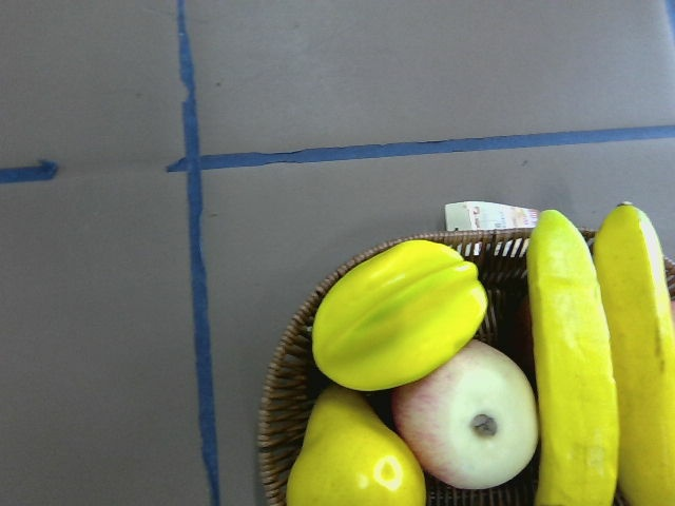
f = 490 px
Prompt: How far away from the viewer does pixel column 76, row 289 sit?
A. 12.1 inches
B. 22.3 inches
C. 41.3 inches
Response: A

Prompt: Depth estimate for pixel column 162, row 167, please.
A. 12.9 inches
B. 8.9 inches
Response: A

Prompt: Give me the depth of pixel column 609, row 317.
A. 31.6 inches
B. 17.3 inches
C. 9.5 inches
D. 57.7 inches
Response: C

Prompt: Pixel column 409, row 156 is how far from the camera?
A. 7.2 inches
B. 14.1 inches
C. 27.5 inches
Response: B

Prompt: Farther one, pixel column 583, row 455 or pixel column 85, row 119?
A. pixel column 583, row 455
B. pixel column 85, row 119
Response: B

